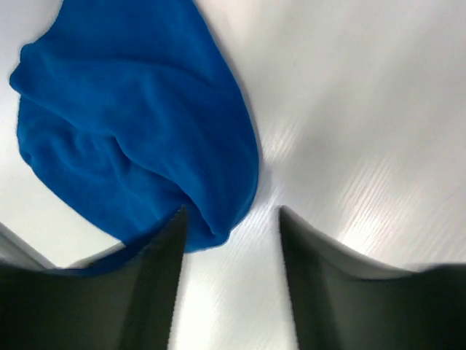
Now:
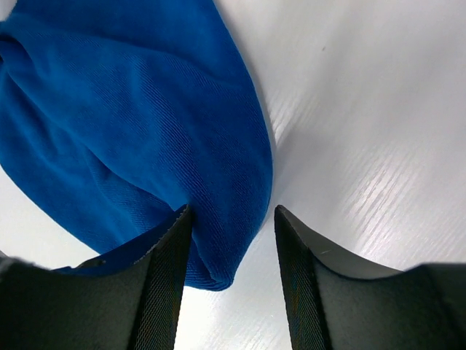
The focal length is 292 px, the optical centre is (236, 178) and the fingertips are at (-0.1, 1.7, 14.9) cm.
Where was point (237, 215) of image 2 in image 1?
[231, 187]
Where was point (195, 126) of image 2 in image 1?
[197, 123]
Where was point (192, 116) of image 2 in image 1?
[194, 115]
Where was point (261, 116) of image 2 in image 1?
[247, 116]
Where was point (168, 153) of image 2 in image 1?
[177, 141]
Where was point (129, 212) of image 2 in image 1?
[145, 198]
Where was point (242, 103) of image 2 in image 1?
[232, 107]
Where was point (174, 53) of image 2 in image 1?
[178, 68]
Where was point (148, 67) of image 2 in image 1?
[158, 79]
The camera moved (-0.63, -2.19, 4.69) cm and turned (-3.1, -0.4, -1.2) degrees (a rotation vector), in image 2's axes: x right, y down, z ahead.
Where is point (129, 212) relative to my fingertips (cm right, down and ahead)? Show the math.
Match in image 1: (145, 198)
Lens distortion: small
Without the rotation = (145, 198) rotated by (3.1, 0.4, 1.2) degrees = (147, 180)
Shift in y = 180 - 212 = -32 px
Pixels from centre = 180 - 178 = 2 px
Depth = (focal length · move down - pixels from centre · move ahead) / shift = (292 · (-2.19) - 2 · 4.69) / (-32) = (-639.48 - 9.38) / (-32) = -648.86 / (-32) = 20.3 cm
Right of the camera = (x - centre x) · depth / focal length = (129 - 236) · 20.3 / 292 = -7.4 cm
Down from the camera = (y - centre y) · depth / focal length = (212 - 178) · 20.3 / 292 = 2.4 cm
From the fingertips = (right, down, depth) - fingertips = (-7.4, 2.4, 20.3) - (-0.1, 1.7, 14.9) = (-7.3, 0.7, 5.4) cm
Between the fingers? no
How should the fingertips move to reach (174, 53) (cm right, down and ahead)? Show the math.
Match in image 1: (178, 68)
Lens distortion: small
Without the rotation = (178, 68) rotated by (3.1, 0.4, 1.2) degrees = (181, 49)
Shift in x = 181 - 174 = 7 px, too small to triangulate
Depth ≈ 19.9 cm
Right of the camera = (x - centre x) · depth / focal length = (174 - 236) · 19.9 / 292 = -4.2 cm
Down from the camera = (y - centre y) · depth / focal length = (53 - 178) · 19.9 / 292 = -8.5 cm
From the fingertips = (right, down, depth) - fingertips = (-4.2, -8.5, 19.9) - (-0.1, 1.7, 14.9) = (-4.1, -10.2, 5.0) cm
Between the fingers? no
